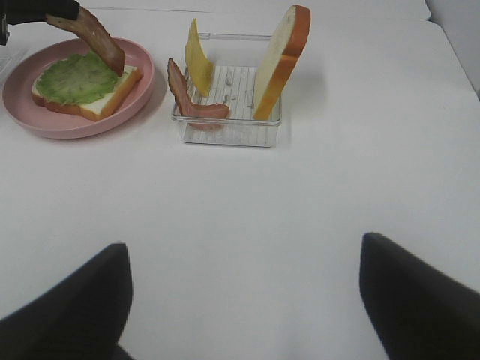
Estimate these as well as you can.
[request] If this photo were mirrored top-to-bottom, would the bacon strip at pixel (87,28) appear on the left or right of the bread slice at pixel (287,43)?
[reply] left
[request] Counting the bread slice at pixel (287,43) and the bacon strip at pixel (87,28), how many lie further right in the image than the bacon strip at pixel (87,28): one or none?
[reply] one
